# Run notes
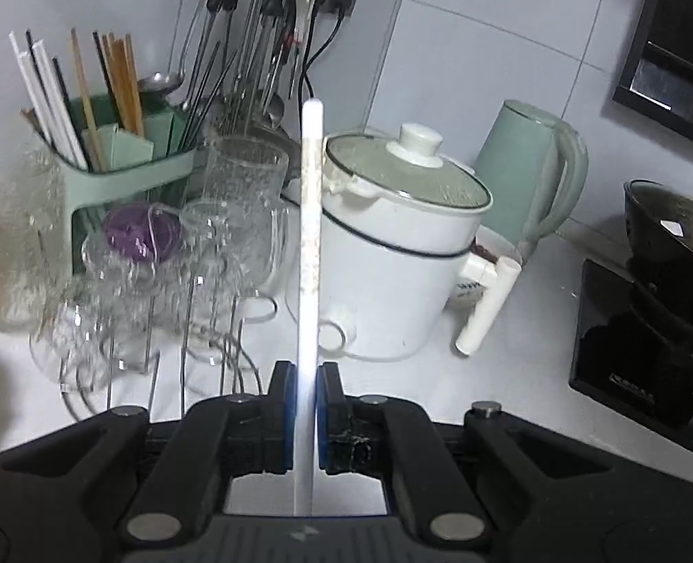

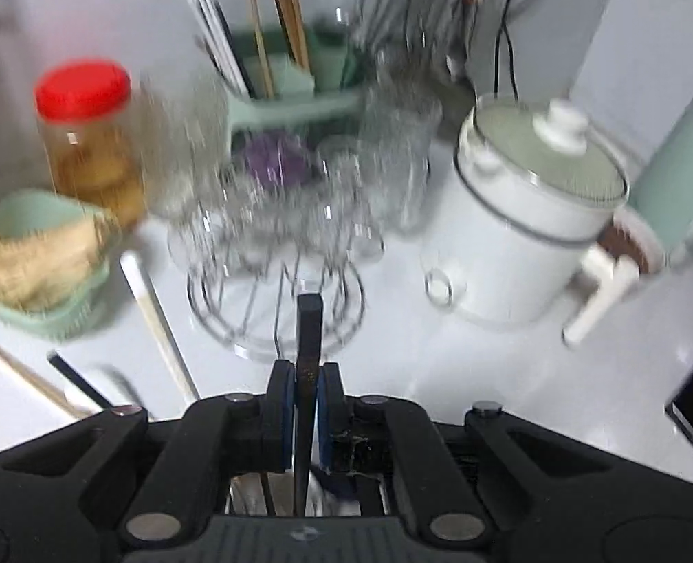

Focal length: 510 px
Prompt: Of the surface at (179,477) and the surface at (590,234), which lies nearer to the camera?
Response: It looks like the surface at (179,477) is nearer.

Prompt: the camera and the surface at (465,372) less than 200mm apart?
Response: No

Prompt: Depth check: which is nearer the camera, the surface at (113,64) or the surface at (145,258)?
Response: Going with the surface at (113,64).

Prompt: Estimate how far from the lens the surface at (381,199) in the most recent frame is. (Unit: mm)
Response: Approximately 512mm.

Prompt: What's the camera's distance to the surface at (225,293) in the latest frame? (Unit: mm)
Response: Maybe 482mm.

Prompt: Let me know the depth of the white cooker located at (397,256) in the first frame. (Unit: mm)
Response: About 444mm from the camera.

